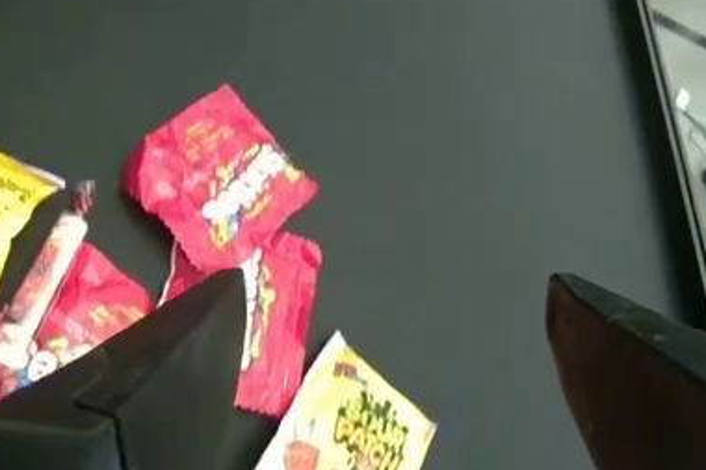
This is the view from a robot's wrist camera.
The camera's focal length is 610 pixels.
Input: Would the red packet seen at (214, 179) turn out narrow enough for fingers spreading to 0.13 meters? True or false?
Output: true
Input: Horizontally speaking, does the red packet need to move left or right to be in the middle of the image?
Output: right
